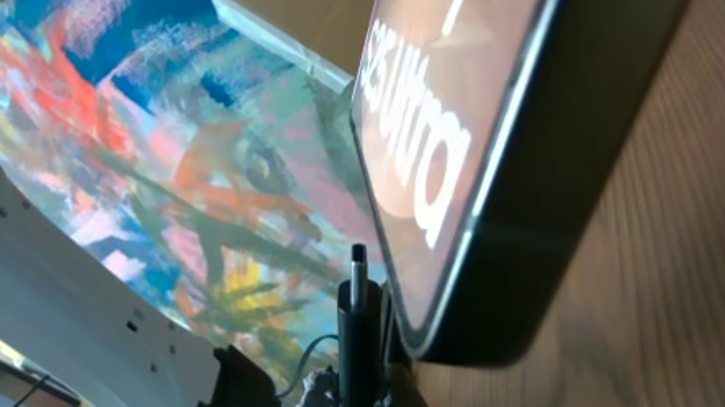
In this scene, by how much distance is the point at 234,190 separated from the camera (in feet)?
3.28

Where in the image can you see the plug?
(354,308)

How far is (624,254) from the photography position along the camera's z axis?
1.011 feet

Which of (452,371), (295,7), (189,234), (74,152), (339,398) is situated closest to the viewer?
(339,398)

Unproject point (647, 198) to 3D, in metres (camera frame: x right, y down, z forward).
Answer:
(0.166, -0.003, 0.315)

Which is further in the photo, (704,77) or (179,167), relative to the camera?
(179,167)

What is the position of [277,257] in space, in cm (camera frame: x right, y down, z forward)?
(-17.8, 11.3, 110.5)

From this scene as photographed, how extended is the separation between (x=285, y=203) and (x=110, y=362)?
71.7 cm

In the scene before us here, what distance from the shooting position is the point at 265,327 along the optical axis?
1.28m

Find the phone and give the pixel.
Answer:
(483, 136)

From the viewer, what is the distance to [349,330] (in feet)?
0.28

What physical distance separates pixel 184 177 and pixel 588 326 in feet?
2.78

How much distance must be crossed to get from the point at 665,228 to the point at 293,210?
2.534 ft

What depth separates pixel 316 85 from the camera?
822 mm

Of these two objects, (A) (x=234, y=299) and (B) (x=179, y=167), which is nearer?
(B) (x=179, y=167)

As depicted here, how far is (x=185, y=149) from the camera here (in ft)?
3.13

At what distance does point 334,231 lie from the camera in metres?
1.02

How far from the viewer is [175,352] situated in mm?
318

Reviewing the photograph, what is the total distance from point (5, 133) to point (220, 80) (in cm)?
49.3
